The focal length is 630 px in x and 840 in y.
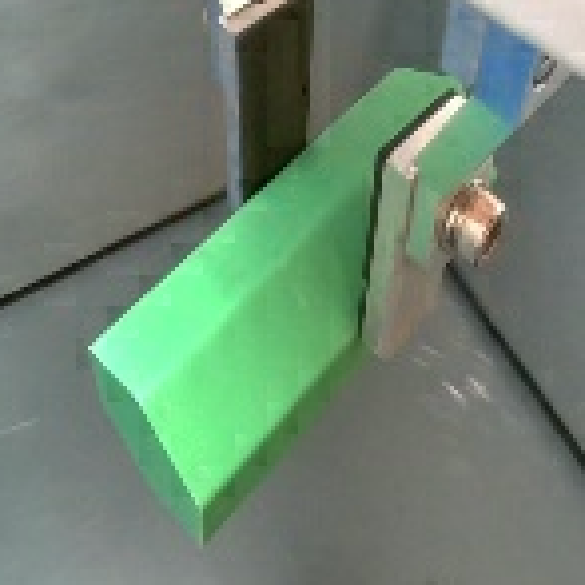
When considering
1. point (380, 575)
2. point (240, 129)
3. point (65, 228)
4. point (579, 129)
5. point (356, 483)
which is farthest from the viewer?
point (65, 228)

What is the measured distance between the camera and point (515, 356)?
1.261ft

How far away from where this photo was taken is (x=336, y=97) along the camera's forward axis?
0.465m

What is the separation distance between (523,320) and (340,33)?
20.2 cm

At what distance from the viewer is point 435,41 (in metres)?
0.441

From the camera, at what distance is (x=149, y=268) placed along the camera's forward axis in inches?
16.29

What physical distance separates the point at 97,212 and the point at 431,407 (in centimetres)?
23.1

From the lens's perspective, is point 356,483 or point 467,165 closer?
point 467,165

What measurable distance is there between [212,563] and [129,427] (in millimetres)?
194

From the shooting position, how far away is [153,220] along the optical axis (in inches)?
16.65

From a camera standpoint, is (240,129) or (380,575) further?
(380,575)

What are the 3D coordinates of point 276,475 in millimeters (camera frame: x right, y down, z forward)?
(-9, 77, 345)

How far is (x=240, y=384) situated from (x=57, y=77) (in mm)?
310

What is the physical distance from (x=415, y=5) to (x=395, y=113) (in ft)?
1.044

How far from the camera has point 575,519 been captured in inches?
13.22

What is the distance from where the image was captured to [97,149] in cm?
40.4

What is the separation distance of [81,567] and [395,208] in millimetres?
263

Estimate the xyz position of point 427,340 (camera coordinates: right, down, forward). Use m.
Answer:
(0.085, 0.023, 0.391)

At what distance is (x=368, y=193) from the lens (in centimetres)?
15.1

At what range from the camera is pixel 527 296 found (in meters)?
0.378

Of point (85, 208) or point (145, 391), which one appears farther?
point (85, 208)

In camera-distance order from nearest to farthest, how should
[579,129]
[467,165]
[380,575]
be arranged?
1. [467,165]
2. [380,575]
3. [579,129]

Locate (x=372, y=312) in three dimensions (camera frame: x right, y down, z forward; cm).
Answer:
(1.9, 0.4, 14.6)
